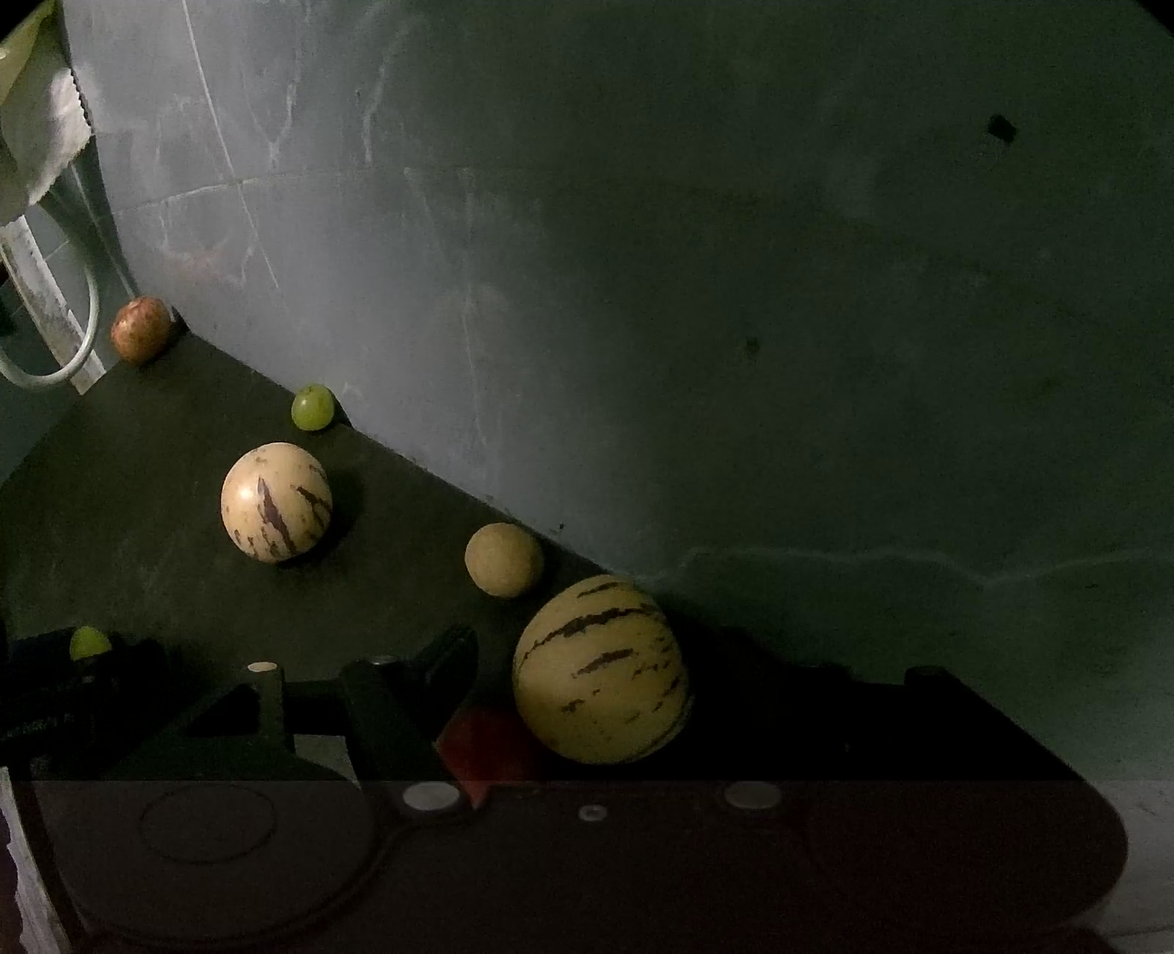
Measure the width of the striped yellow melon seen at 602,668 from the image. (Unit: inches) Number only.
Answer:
1.8
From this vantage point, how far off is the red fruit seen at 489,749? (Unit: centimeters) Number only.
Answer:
14.0
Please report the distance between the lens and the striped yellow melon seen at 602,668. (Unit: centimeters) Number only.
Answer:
13.1
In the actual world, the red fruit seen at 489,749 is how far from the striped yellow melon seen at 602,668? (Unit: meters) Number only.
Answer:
0.043
